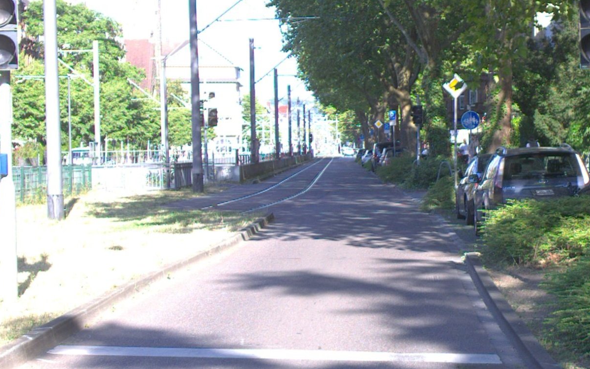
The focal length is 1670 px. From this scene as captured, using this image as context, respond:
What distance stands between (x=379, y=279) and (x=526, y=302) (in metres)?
3.03

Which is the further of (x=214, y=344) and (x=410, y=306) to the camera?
(x=410, y=306)

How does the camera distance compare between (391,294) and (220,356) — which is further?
(391,294)

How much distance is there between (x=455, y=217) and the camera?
107ft

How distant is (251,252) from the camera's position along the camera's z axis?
2207 centimetres

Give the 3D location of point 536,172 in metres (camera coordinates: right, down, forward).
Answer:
(3.70, -0.19, 25.49)

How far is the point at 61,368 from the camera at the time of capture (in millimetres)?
11336

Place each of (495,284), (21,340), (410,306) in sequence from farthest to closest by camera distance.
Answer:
1. (495,284)
2. (410,306)
3. (21,340)

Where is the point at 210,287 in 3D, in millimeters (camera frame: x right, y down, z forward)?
(-852, 1032, 16970)

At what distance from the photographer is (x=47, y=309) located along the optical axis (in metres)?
13.4

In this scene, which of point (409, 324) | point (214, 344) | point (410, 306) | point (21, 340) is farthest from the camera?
point (410, 306)

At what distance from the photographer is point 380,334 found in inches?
532

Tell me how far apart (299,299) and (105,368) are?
16.2ft

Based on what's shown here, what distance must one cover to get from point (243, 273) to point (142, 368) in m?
7.16

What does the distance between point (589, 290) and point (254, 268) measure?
7184 mm

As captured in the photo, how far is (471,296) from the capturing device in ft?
53.8

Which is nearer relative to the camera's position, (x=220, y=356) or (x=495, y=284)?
(x=220, y=356)

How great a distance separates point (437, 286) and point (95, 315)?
185 inches

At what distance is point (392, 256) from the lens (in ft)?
71.7

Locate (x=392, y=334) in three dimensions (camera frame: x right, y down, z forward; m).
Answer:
(0.79, 1.21, 13.53)

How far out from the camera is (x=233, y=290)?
54.3ft

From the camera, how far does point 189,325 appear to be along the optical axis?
13763mm

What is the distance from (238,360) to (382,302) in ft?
14.0
